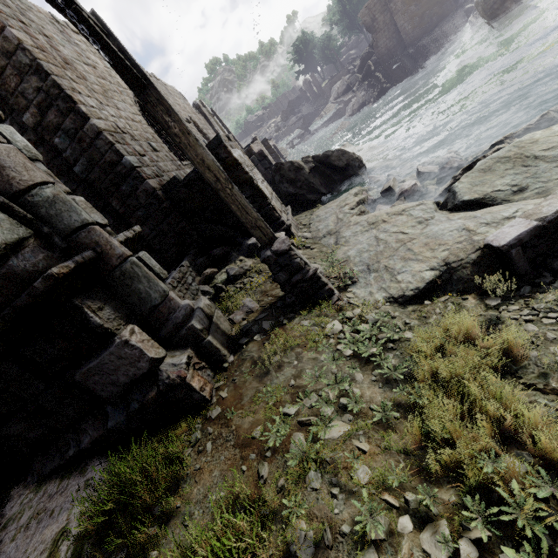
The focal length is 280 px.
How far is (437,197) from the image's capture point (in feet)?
23.0

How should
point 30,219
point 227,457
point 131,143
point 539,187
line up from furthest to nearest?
point 131,143 → point 539,187 → point 30,219 → point 227,457

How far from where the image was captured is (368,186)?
427 inches

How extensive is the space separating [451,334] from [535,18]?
23216 mm

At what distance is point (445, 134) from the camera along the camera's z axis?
12086 mm

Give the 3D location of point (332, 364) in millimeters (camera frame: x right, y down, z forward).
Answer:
(663, 1062, 3449)

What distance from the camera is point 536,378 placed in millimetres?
2512

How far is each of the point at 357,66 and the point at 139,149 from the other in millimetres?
51226

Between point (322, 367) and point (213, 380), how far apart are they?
5.19ft

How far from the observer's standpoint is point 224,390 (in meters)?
3.77

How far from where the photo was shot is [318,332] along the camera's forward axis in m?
3.91

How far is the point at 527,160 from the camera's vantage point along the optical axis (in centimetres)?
509

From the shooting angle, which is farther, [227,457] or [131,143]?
[131,143]

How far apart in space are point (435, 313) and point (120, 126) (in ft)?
30.2

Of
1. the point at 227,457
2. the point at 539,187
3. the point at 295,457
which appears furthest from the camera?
the point at 539,187

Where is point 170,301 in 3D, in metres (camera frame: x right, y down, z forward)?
(-1.62, 0.33, 4.18)

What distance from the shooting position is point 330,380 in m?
3.20

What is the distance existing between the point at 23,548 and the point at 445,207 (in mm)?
8288

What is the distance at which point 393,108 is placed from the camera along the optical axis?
81.3 ft

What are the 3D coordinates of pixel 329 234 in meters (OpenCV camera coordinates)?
(1.48, -1.30, 8.23)

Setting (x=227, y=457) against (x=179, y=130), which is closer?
(x=227, y=457)

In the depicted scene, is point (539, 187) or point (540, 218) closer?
point (540, 218)

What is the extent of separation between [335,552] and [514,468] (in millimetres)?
1381
